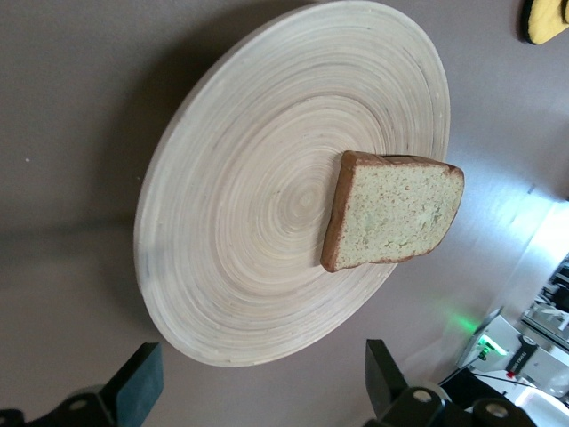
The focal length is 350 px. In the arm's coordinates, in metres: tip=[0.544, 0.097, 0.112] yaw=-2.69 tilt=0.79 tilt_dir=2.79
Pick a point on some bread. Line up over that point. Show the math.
Bread: at (396, 218)
Going straight down, the gripper lands at: (189, 246)
Offset right in the image ≈ 0.192 m
Offset up in the image ≈ -0.050 m, after correcting for the viewing angle (in raw pixels, the point is above the landing spot)
Image right, in the arm's axes = (cos(yaw), sin(yaw)) = (cos(-2.69), sin(-2.69)) = (-0.900, -0.436)
Image up, in the arm's axes = (-sin(yaw), cos(yaw)) = (0.436, -0.900)
Move = offset right · image right + offset up · image up = 0.192 · (-0.900, -0.436) + (-0.050) · (0.436, -0.900) = (-0.195, -0.039) m
Goal = tip + move = (0.544, 0.097) + (-0.195, -0.039) = (0.349, 0.058) m
Distance to move = √((-0.195)² + (-0.039)²) = 0.199 m
Lined up to begin with (within 0.02 m)? 0.199 ≥ 0.02, so no
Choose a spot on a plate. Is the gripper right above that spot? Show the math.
Plate: at (250, 223)
Going straight down, the gripper lands at: (189, 246)
Offset right in the image ≈ 0.054 m
Offset up in the image ≈ -0.015 m, after correcting for the viewing angle (in raw pixels, the point is above the landing spot)
Image right, in the arm's axes = (cos(yaw), sin(yaw)) = (cos(-2.69), sin(-2.69)) = (-0.900, -0.436)
Image up, in the arm's axes = (-sin(yaw), cos(yaw)) = (0.436, -0.900)
Move = offset right · image right + offset up · image up = 0.054 · (-0.900, -0.436) + (-0.015) · (0.436, -0.900) = (-0.055, -0.010) m
Goal = tip + move = (0.544, 0.097) + (-0.055, -0.010) = (0.489, 0.087) m
Distance to move = √((-0.055)² + (-0.010)²) = 0.056 m
Lined up (within 0.02 m)? 0.056 ≥ 0.02, so no
